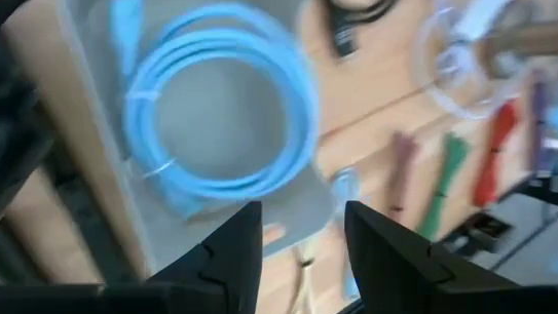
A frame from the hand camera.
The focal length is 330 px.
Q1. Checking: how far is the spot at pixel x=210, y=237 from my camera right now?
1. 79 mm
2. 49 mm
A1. 1.

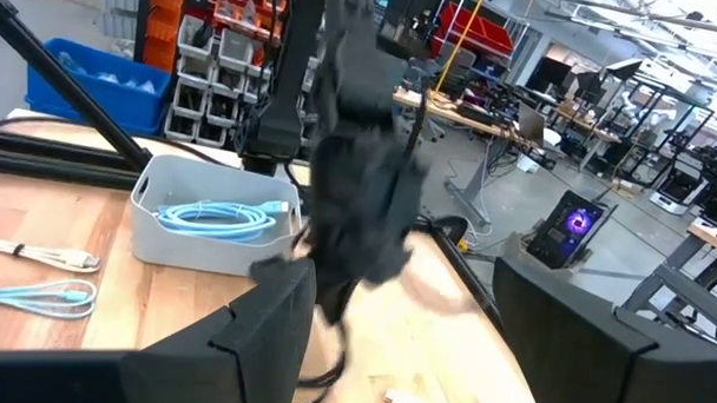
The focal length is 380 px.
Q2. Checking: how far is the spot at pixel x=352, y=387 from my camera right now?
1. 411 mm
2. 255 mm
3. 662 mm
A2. 1.

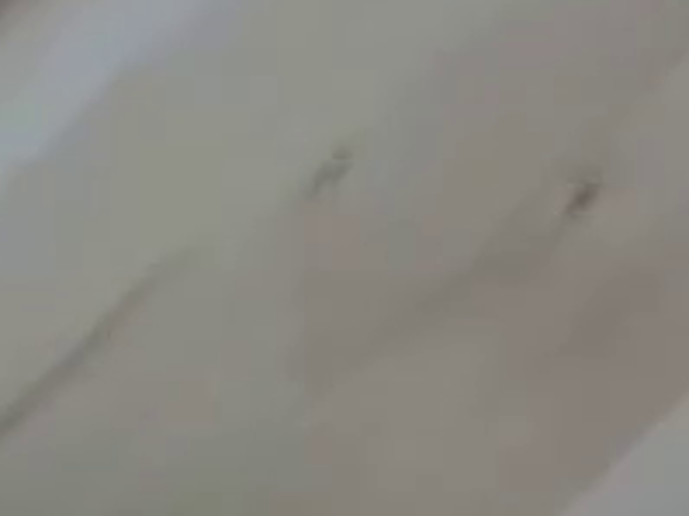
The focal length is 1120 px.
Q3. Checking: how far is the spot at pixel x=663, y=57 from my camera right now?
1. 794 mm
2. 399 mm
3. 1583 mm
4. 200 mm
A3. 4.

